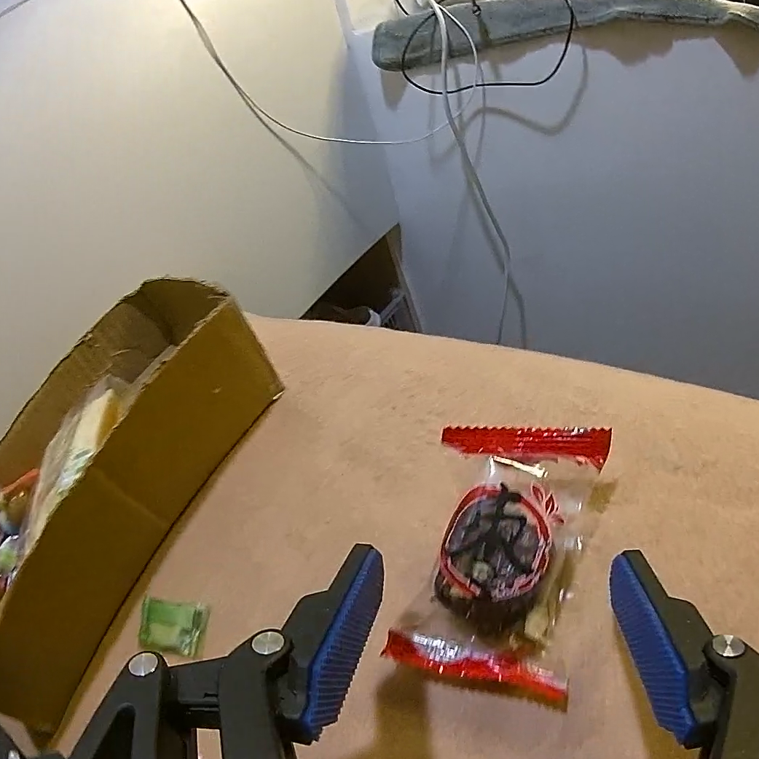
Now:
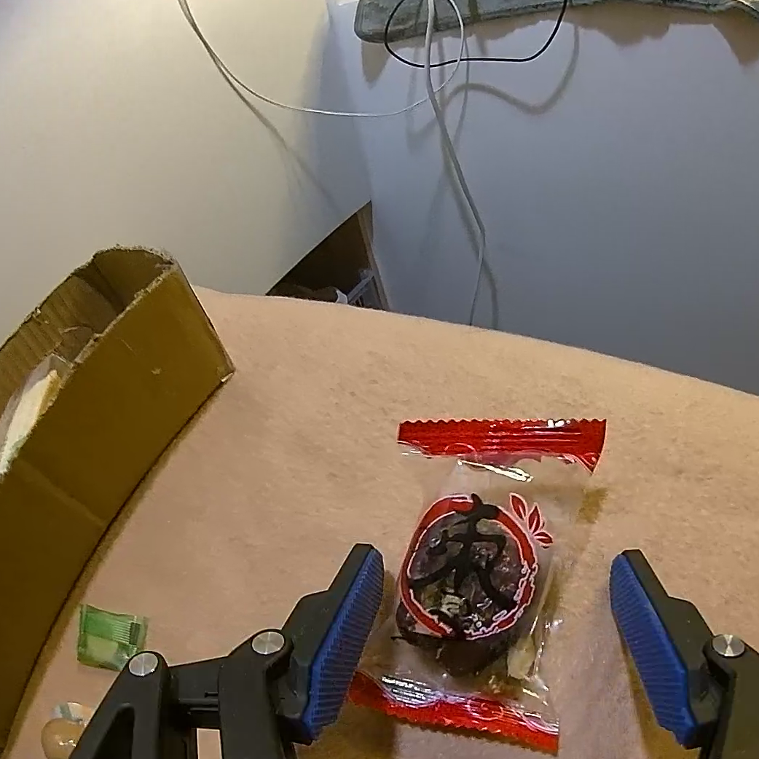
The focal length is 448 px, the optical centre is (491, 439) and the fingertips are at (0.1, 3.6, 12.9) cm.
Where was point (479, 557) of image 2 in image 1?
[504, 533]
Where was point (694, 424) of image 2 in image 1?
[693, 425]
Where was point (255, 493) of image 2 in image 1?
[308, 494]
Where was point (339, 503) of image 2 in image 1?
[383, 499]
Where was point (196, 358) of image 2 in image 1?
[250, 378]
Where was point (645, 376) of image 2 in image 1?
[650, 384]
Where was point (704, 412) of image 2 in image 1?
[703, 414]
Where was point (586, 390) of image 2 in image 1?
[597, 398]
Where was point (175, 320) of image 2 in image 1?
[231, 345]
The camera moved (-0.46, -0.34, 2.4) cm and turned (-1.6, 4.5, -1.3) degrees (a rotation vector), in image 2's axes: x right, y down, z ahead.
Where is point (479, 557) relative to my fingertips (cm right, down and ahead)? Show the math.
In image 1: (504, 533)
Lens distortion: small
Without the rotation = (504, 533) rotated by (1.6, -4.5, 1.3) degrees = (467, 520)
Disparity in y = 520 - 557 = -37 px
Pixels from centre = 520 - 439 = 81 px
Depth = (focal length * move down - pixels from centre * move ahead) / disparity = (448 * (-0.34) - 81 * 2.4) / (-37) = (-152.32 - 194.4) / (-37) = -346.72 / (-37) = 9.4 cm
Right of the camera = (x - centre x) * depth / focal length = (479 - 491) * 9.4 / 448 = -0.3 cm
Down from the camera = (y - centre y) * depth / focal length = (557 - 439) * 9.4 / 448 = 2.5 cm
Offset = (right, down, depth) - fingertips = (-0.3, 2.5, 9.4) - (0.1, 3.6, 12.9) = (-0.4, -1.1, -3.5) cm
Between the fingers? no
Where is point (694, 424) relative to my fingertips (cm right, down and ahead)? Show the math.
In image 1: (693, 425)
Lens distortion: noticeable, but triangulation still works here
Without the rotation = (693, 425) rotated by (1.6, -4.5, 1.3) degrees = (653, 417)
Disparity in x = 653 - 694 = -41 px
Pixels from centre = 653 - 491 = 162 px
Depth = (focal length * move right - pixels from centre * move ahead) / disparity = (448 * (-0.46) - 162 * 2.4) / (-41) = (-206.08 - 388.8) / (-41) = -594.88 / (-41) = 14.5 cm
Right of the camera ≈ 7.1 cm
Down from the camera ≈ -0.5 cm
Offset = (right, down, depth) - fingertips = (7.1, -0.5, 14.5) - (0.1, 3.6, 12.9) = (7.0, -4.1, 1.6) cm
Between the fingers? no
